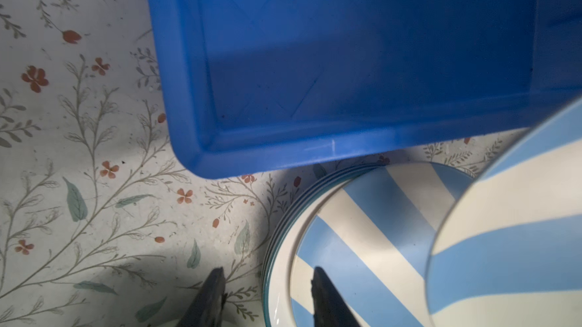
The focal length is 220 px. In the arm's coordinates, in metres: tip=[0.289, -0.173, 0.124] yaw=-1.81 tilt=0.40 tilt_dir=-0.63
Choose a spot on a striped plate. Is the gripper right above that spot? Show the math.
Striped plate: pixel (504, 278)
Spot straight below the gripper: (243, 201)
Offset right in the image ≈ 0.104 m
Offset up in the image ≈ 0.000 m
Image right, in the arm's axes = (cos(yaw), sin(yaw)) = (cos(-1.81), sin(-1.81)) = (-0.237, -0.972)
Image up, in the arm's axes = (-sin(yaw), cos(yaw)) = (0.972, -0.237)
Move = offset right × image right + offset up × image up = 0.104 × (-0.237, -0.972) + 0.000 × (0.972, -0.237) = (-0.025, -0.101) m
New position = tip + move = (0.289, -0.173) + (-0.025, -0.101) = (0.264, -0.274) m
Distance to move = √((-0.025)² + (-0.101)²) = 0.104 m
Lined up (within 0.02 m)? 0.104 ≥ 0.02, so no
